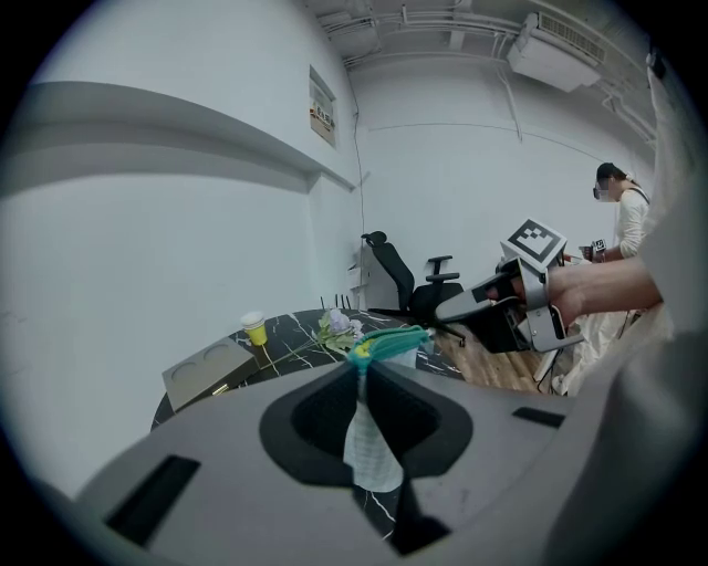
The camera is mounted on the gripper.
The camera is separated from the spot at pixel 410,185 by 1.51 meters.
The real-world distance between the spot at pixel 449,247 and the spot at pixel 282,367 is approximately 1.78 meters.
Of the spot at pixel 399,257 and the spot at pixel 282,367, the more distant from the viewpoint is the spot at pixel 399,257.
The depth of the spot at pixel 276,387 is 0.07 meters.
